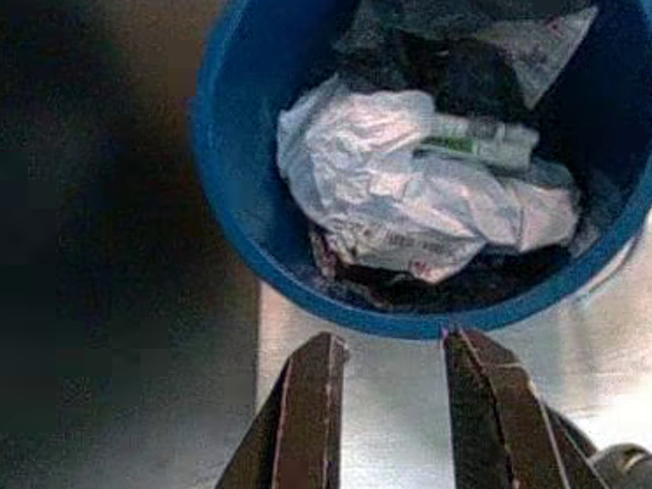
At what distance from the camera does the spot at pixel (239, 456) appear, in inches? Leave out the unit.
3.2
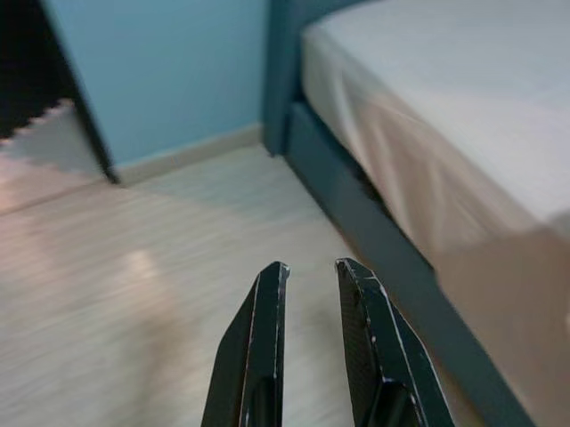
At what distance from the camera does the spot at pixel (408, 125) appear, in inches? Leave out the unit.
23.2
